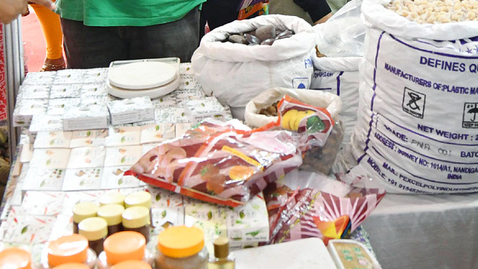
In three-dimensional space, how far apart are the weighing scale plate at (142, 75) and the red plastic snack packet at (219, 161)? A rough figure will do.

53 cm

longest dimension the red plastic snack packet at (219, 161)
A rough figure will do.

31 cm

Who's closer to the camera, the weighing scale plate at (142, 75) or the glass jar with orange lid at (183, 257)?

The glass jar with orange lid

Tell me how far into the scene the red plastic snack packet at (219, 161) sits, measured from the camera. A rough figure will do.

189 cm

